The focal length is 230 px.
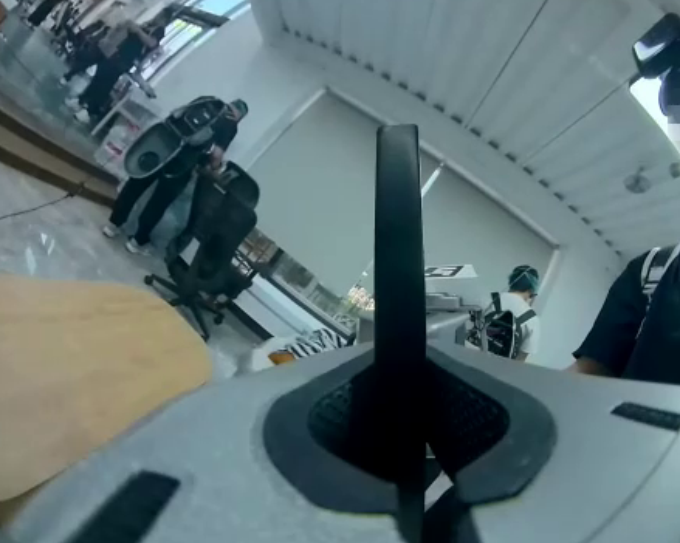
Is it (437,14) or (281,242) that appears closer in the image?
(437,14)

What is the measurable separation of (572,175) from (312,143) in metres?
2.79

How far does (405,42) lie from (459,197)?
5.509 ft

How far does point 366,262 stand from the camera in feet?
7.86

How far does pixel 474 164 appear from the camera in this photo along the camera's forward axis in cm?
198.3

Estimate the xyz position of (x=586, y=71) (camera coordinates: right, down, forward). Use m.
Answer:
(1.494, -1.198, 0.596)

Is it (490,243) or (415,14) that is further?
(490,243)

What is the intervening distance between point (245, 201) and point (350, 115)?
1.91 m

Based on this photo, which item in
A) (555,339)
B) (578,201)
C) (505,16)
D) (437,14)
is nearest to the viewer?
(505,16)

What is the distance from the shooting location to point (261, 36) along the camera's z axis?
2.24 meters

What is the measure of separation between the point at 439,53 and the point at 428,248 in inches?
74.25

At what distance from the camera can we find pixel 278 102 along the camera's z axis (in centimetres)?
226.5

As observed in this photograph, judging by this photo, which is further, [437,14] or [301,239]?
[301,239]

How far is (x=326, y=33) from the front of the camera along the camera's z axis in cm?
184.5

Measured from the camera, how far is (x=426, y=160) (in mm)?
2232

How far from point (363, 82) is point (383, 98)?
0.32m

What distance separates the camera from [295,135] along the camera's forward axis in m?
2.42

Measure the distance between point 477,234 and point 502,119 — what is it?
1226mm

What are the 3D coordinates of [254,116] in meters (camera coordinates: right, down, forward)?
(-1.051, -1.694, 2.302)

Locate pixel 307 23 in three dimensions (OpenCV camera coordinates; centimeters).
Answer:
(-56.1, -280.9, 184.6)

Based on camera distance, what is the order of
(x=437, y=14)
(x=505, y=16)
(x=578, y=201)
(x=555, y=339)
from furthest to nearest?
(x=555, y=339)
(x=578, y=201)
(x=437, y=14)
(x=505, y=16)

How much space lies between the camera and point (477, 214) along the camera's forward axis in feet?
7.22

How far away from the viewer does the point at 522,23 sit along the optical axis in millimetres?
640
